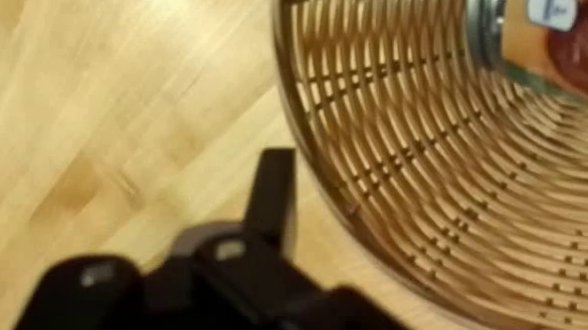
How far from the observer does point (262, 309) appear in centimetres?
9.8

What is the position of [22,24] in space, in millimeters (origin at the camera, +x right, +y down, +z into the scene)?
(-158, -83, 442)

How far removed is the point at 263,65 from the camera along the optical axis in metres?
0.316

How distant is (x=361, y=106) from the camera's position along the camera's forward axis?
0.209 meters

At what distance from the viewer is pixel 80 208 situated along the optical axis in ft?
1.661

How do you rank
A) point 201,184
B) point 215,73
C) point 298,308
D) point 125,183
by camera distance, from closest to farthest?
point 298,308 < point 215,73 < point 201,184 < point 125,183

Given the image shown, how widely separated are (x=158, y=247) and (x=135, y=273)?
14.01 inches

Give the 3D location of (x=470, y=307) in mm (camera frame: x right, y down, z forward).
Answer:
(47, 38, 195)

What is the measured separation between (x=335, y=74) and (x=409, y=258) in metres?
0.055

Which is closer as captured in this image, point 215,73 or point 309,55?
point 309,55

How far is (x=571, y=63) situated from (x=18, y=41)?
0.385 metres

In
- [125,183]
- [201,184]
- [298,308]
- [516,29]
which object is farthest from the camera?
[125,183]

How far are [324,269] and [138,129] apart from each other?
0.132m

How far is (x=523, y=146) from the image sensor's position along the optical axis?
22.2 centimetres

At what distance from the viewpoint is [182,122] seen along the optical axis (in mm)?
378

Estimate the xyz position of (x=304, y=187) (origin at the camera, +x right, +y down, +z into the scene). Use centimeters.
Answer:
(0.5, 1.0, 33.8)

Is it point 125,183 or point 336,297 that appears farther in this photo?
point 125,183

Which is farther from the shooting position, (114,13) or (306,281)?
(114,13)

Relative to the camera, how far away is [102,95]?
41.8 cm

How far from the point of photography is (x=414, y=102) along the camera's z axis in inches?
8.48

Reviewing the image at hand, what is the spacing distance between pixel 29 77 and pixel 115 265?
387 millimetres

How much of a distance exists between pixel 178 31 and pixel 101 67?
80 millimetres

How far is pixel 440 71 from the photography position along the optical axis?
0.218 metres
